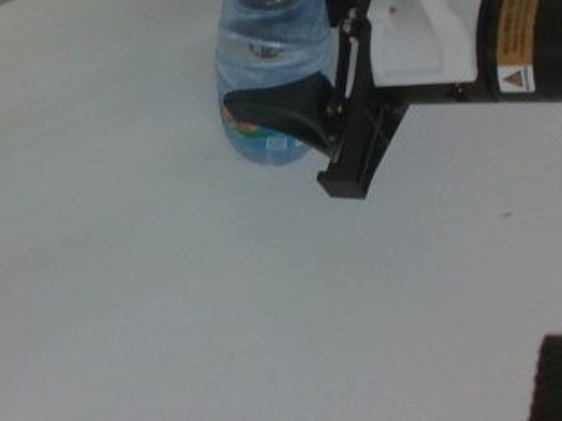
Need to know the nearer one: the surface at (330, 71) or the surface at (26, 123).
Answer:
The surface at (330, 71) sits closer.
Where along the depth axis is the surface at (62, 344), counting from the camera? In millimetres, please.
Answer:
Around 475 millimetres.
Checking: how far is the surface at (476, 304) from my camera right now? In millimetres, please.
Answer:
The camera is 491 millimetres from the surface at (476, 304).
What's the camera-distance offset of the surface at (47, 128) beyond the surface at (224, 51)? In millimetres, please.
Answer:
Estimated 89 millimetres.
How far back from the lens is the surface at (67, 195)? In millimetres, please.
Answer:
Approximately 517 millimetres.
